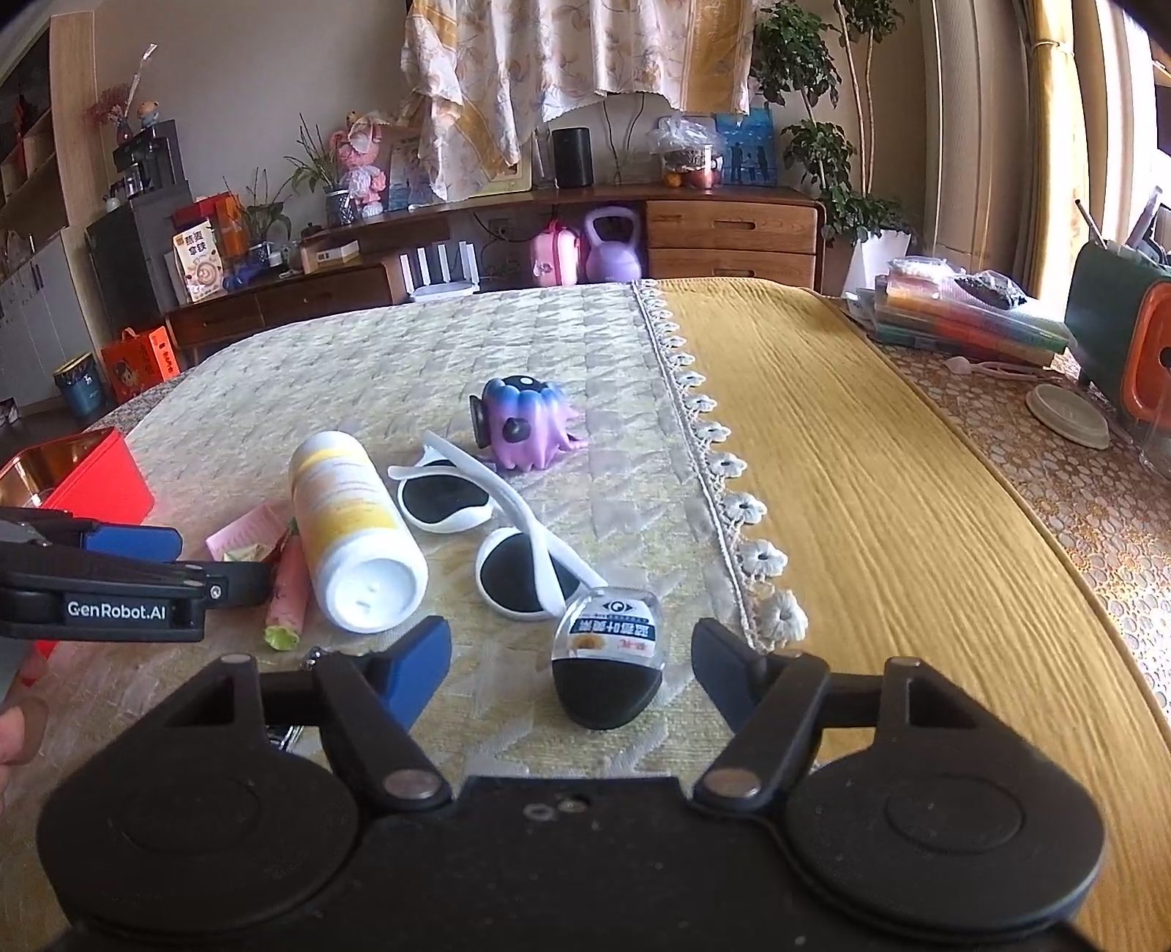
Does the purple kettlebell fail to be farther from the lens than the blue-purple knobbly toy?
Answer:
no
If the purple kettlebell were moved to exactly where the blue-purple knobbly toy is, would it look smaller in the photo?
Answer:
no
